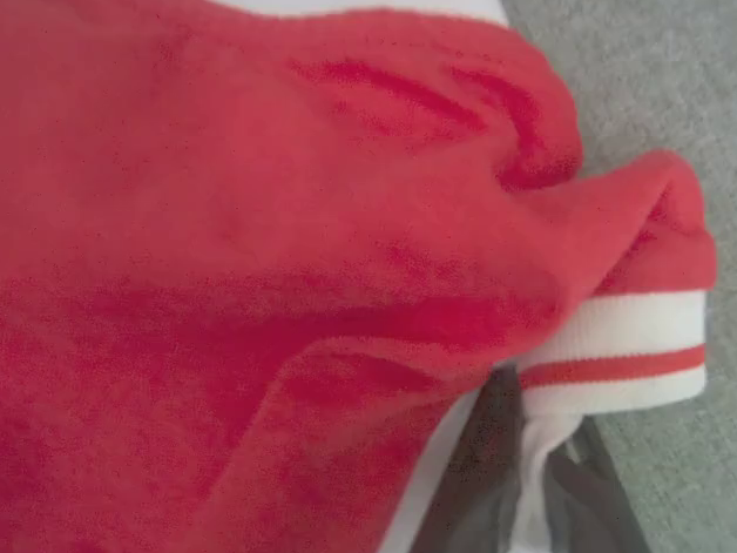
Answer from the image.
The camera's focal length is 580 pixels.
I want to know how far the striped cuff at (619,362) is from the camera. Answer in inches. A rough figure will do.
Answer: It's about 3 inches away.
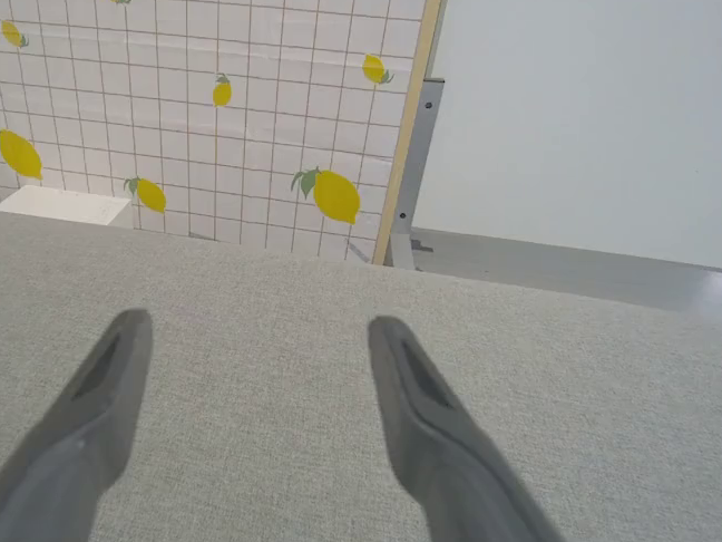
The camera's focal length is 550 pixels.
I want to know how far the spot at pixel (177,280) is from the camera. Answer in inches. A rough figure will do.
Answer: It's about 15 inches away.
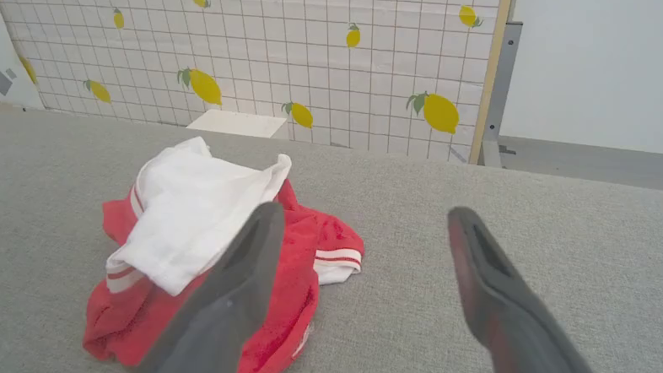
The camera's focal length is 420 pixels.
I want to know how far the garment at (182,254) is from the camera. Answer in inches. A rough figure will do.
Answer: It's about 9 inches away.
